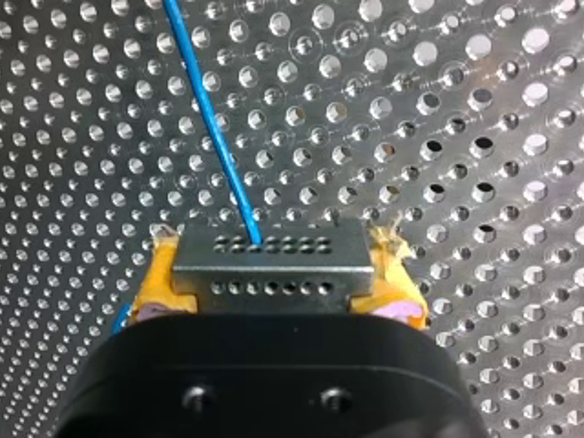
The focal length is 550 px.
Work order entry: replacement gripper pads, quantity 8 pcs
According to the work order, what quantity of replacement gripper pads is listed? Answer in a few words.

8 pcs

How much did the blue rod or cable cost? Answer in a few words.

Can't tell from the photo

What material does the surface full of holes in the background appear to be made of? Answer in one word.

Metal

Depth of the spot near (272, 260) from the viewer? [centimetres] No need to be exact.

about 12 centimeters

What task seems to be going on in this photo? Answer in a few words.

Handling a small perforated metal part

